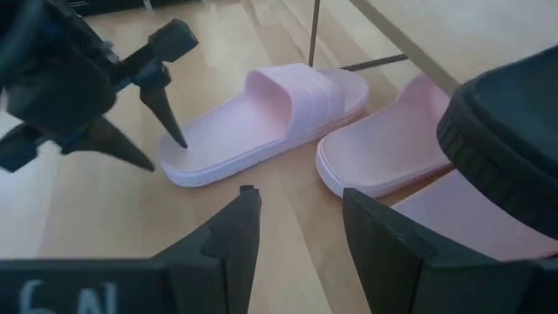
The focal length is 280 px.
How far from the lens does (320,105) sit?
1.010ft

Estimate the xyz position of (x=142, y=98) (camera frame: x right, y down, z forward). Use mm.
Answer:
(-120, -52, 249)

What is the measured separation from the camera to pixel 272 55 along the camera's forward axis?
428 mm

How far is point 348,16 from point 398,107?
9.87 inches

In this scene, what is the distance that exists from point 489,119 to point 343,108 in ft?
0.77

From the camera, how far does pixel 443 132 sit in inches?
4.51

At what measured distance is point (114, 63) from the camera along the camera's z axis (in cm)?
24.0

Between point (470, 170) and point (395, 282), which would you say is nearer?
point (395, 282)

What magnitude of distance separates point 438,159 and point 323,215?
130 mm

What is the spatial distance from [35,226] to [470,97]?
0.36 metres

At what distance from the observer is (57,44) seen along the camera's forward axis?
18.2cm

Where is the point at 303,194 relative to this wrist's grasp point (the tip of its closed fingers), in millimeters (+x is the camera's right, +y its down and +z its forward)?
(14, 18, 171)

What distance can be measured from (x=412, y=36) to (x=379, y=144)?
0.414ft

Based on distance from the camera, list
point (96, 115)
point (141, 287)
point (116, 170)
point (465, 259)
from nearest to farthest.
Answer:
point (141, 287) < point (465, 259) < point (96, 115) < point (116, 170)

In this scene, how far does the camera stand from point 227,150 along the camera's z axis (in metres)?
0.30

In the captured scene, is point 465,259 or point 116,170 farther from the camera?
point 116,170

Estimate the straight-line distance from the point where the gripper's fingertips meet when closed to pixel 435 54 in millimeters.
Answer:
138

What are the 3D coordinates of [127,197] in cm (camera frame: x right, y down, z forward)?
(-15.4, 4.2, 28.7)

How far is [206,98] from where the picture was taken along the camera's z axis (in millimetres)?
374

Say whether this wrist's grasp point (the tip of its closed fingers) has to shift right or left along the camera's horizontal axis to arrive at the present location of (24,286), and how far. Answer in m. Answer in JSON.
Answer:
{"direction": "left", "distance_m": 0.041}

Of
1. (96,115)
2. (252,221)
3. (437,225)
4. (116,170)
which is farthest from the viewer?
(116,170)

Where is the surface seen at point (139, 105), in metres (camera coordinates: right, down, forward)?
(-0.183, -0.067, 0.373)

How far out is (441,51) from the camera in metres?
0.18

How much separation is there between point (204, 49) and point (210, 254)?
0.45 metres

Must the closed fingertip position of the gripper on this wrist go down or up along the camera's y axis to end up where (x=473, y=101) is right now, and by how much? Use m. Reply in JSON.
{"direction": "up", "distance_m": 0.039}

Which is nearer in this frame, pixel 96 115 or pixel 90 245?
pixel 96 115

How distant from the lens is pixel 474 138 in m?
0.10
